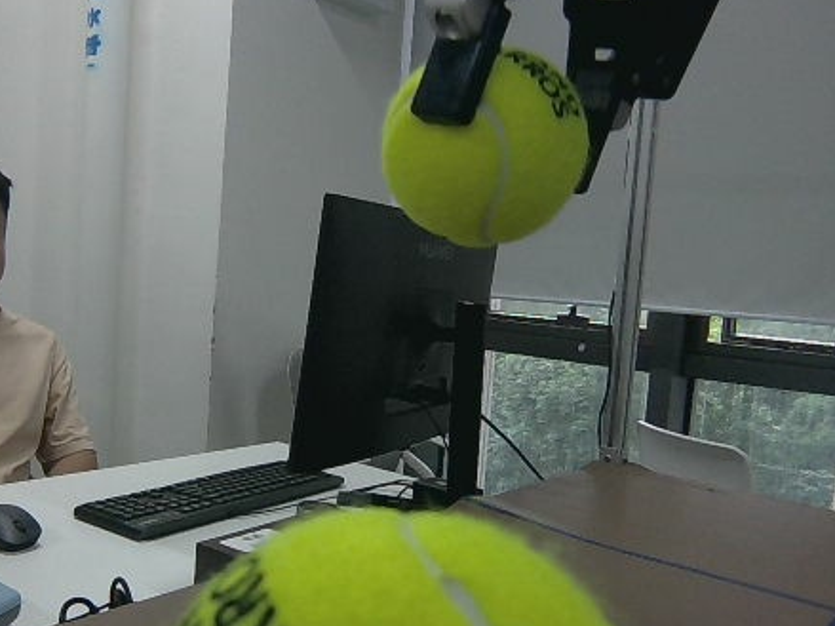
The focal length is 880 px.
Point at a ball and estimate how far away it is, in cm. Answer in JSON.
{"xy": [487, 179], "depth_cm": 28.5}
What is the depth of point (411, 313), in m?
1.136
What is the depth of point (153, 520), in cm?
116.5
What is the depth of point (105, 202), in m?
2.498
